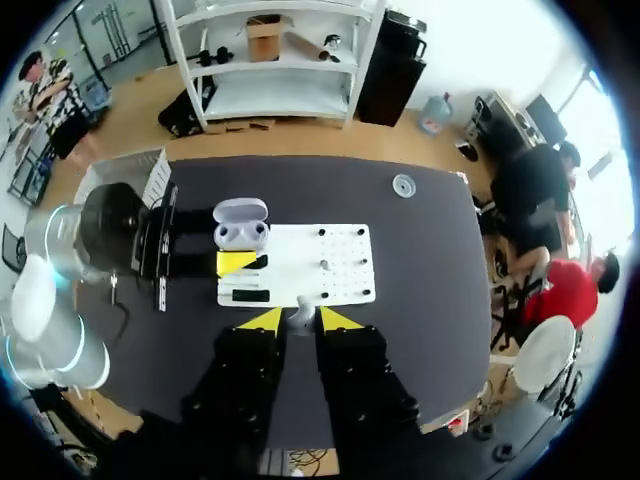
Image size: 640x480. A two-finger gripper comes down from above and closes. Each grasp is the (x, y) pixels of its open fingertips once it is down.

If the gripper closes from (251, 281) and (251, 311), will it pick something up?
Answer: Yes

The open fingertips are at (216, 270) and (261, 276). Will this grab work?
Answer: No

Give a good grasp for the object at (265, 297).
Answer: [[253, 285], [253, 307]]

